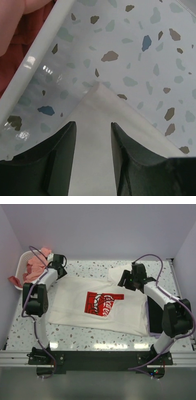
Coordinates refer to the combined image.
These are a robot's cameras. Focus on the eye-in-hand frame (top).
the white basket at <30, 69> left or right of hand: Left.
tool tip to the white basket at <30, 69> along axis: 0.5 centimetres.
